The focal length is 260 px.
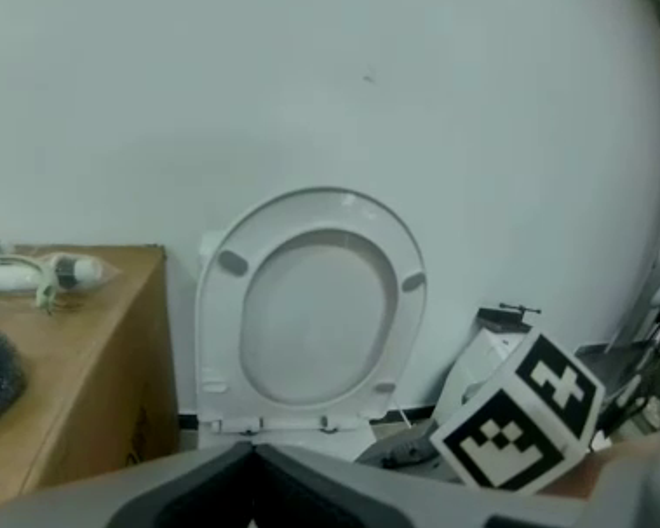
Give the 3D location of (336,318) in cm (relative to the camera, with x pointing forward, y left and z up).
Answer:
(39.8, -1.2, -8.1)

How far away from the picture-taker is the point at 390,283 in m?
0.404

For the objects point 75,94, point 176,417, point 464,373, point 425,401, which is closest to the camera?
point 75,94

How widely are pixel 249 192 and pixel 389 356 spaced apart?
398 mm

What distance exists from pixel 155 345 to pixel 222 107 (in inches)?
18.62

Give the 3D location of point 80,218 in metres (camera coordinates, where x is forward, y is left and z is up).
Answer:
(0.389, 0.493, 0.119)

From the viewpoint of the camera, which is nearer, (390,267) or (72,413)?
(72,413)

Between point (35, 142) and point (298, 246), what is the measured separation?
22.55 inches

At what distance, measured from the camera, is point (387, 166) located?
0.587 meters

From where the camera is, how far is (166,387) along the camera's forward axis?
1.573ft

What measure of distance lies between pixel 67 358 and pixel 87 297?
14.5 centimetres

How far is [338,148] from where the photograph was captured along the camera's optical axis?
21.24 inches

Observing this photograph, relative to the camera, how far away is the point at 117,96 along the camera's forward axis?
0.356 metres

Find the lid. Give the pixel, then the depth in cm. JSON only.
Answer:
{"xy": [321, 304], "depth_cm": 38.3}

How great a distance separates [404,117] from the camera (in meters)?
0.563

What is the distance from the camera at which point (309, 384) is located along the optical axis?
414 millimetres

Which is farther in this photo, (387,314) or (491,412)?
(387,314)

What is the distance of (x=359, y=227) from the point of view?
0.360 m
